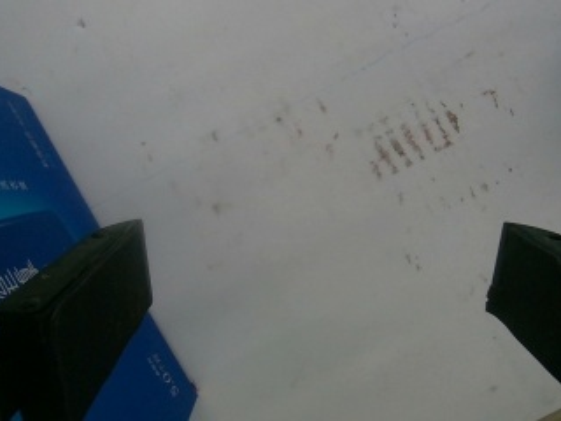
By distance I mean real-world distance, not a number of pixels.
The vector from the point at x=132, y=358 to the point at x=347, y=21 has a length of 26.1 cm.
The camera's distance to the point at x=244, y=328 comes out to 27.8 cm.
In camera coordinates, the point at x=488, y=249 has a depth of 28.1 cm.
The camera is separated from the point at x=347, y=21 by 26.5 cm.
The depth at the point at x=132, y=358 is 22.5 cm.
